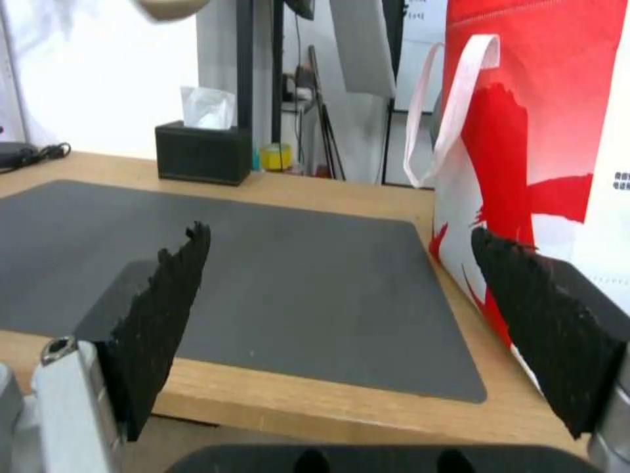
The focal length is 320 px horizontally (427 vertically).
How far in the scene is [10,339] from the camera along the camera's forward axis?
31.3cm

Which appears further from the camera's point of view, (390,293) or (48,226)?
(48,226)

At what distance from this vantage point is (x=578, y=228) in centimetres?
26.1

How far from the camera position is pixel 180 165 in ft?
2.436

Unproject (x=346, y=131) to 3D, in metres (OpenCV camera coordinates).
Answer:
(0.274, -0.738, 2.893)

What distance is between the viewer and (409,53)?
2526 millimetres

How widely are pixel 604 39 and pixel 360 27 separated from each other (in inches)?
64.05

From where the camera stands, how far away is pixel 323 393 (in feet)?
0.938

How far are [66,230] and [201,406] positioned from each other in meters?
0.393

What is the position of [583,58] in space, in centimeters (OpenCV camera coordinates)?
(21.5, -10.9, 24.8)

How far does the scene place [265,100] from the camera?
126.3 centimetres

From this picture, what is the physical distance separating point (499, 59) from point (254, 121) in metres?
0.953

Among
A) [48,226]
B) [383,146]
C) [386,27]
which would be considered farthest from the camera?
[383,146]

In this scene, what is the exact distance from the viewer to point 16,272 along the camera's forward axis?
0.403 meters

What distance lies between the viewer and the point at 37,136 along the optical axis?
0.909 meters

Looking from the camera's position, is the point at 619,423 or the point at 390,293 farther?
the point at 390,293

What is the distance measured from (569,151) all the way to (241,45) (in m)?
0.880

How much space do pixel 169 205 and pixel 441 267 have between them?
507 mm

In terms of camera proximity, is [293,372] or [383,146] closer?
[293,372]

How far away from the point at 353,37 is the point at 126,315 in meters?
1.926

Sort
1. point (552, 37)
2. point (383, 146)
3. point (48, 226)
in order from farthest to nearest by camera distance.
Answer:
point (383, 146) → point (48, 226) → point (552, 37)

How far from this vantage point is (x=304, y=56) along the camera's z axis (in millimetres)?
2741

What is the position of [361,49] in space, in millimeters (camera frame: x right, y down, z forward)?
(256, -798, 1756)
